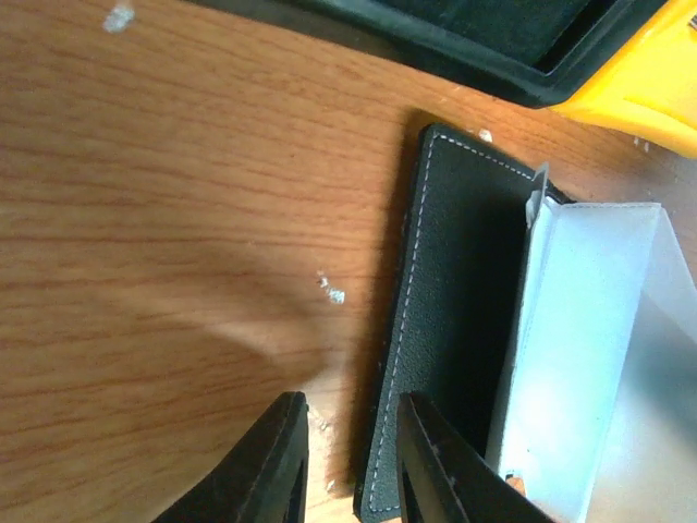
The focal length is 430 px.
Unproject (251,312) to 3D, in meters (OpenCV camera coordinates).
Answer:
(-0.021, 0.011, 0.093)

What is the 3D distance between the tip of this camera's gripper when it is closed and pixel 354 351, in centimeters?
2.0

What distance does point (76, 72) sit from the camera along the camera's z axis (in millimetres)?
71

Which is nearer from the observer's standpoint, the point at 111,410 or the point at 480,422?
the point at 111,410

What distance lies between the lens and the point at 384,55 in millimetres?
76

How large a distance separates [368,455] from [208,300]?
61mm

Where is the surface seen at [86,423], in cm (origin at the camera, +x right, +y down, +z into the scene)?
(-4.7, 2.9, 7.6)

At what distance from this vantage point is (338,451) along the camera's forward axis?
0.364ft

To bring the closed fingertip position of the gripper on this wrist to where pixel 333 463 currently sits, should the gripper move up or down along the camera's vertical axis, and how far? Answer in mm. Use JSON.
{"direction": "down", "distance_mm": 18}

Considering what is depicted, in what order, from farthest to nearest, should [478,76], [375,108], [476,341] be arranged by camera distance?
[476,341] → [375,108] → [478,76]

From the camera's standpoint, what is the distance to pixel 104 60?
0.240 ft

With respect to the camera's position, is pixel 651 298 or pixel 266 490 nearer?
pixel 266 490

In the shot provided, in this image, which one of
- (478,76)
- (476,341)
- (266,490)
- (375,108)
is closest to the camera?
(266,490)

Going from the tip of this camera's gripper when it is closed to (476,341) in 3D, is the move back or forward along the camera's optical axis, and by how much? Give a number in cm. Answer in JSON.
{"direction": "forward", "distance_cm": 3.7}

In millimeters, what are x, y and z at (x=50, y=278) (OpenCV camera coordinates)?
(-50, 3, 71)

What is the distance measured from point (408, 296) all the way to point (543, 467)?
7.2cm

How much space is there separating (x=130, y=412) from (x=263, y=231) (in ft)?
0.14

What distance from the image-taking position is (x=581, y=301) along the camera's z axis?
12.8 centimetres

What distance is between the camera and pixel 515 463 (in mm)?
130

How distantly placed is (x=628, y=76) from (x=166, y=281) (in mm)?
115

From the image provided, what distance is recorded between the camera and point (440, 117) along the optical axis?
12.2cm

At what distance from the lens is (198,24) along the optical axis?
81 mm

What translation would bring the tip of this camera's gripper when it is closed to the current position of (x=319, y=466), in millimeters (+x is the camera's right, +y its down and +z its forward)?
(-8, 17, 13)

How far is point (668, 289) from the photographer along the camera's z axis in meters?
0.12

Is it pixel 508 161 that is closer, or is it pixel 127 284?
pixel 127 284

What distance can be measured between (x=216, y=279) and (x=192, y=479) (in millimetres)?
43

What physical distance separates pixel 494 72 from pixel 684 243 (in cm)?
23.7
